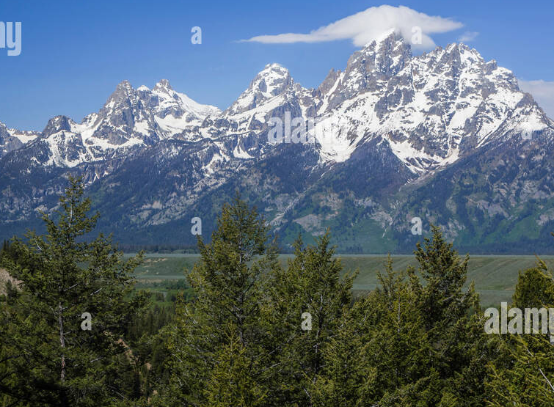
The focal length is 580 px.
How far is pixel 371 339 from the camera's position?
90.6 feet

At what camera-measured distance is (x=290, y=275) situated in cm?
3798

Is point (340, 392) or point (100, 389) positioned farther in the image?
point (100, 389)

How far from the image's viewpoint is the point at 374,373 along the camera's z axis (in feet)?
81.6

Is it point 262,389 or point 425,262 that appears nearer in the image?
point 262,389

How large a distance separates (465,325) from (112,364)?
19.6 meters

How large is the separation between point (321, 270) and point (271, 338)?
4.79 m

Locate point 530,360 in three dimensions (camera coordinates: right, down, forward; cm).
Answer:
(989, 611, 2271)

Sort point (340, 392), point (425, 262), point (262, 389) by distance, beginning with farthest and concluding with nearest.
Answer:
point (425, 262) → point (262, 389) → point (340, 392)

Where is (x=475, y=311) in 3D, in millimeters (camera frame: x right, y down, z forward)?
(12943, 6988, 37779)

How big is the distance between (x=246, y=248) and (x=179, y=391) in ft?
29.5

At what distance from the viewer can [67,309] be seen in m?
32.1

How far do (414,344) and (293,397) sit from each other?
22.8ft

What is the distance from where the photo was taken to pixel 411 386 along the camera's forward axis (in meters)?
27.7

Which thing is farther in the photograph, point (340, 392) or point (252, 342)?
point (252, 342)

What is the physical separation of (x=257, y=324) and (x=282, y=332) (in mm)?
1456

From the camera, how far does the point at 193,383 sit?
3298cm

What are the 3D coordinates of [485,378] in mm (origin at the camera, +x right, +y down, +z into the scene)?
(11890, 9916, 33322)

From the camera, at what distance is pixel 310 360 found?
99.3ft

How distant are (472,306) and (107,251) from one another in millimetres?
23002

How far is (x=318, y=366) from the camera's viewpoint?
3025cm

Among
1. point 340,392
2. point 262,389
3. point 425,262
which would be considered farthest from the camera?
point 425,262

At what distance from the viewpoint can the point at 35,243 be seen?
105ft
